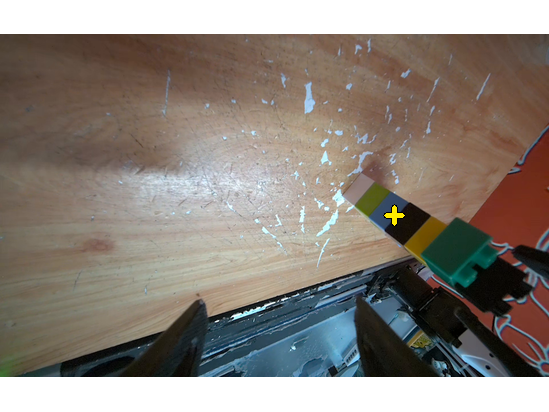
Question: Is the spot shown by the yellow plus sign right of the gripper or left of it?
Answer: right

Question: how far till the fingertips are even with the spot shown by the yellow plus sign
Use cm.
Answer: 8.5 cm

